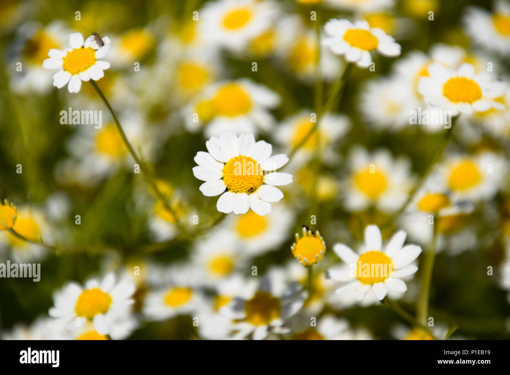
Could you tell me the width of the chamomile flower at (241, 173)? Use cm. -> ~2.1cm
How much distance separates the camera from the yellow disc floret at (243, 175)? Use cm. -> ~15.3cm
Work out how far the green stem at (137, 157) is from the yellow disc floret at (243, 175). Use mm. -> ~28mm
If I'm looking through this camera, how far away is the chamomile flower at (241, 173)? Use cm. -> ~15.3cm
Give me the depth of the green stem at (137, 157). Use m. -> ~0.165m
